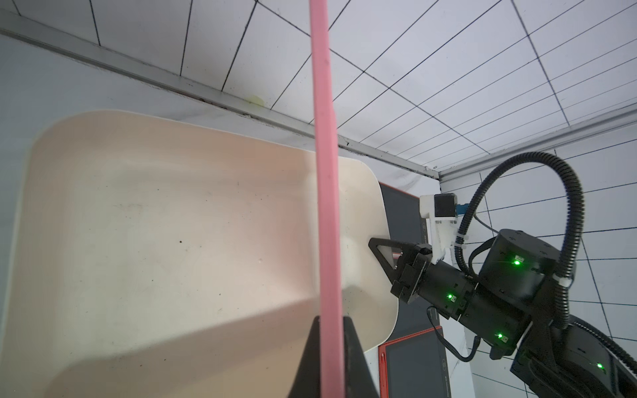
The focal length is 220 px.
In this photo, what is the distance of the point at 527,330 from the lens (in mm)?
233

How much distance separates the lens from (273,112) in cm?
38.3

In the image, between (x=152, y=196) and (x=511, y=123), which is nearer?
(x=152, y=196)

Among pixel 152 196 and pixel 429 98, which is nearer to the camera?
pixel 152 196

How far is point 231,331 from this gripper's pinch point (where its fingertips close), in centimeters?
21.4

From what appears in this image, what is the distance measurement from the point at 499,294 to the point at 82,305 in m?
0.400

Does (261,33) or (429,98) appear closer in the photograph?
(261,33)

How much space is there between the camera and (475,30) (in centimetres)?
27.4

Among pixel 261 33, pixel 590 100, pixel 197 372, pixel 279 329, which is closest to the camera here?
pixel 197 372

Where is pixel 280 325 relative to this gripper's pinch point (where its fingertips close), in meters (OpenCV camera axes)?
(-0.063, 0.103, 0.194)

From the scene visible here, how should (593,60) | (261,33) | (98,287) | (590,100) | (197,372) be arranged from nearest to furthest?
(98,287), (197,372), (261,33), (593,60), (590,100)

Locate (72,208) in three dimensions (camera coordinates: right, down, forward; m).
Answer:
(-0.223, 0.007, 0.194)

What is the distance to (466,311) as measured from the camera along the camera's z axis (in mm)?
273

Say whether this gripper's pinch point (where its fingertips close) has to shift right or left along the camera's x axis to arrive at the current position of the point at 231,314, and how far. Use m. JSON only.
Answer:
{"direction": "left", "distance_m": 0.113}

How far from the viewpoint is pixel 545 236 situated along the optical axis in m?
0.539

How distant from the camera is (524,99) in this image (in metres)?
0.407

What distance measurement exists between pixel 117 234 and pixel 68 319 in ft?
0.224

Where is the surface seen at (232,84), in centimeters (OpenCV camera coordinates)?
(-13.8, -15.6, 32.2)

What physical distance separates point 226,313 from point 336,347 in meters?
0.245

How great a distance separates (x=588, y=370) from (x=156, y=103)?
0.497 metres

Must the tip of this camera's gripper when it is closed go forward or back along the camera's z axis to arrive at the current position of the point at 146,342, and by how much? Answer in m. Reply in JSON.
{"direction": "forward", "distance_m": 0.116}

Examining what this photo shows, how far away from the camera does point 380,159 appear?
1.771 feet

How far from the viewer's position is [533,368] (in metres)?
0.213

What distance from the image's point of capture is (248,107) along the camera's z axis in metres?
0.354

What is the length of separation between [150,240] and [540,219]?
30.33 inches

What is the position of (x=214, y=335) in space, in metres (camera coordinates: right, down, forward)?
(-0.124, 0.139, 0.244)

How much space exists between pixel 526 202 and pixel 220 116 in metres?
0.715
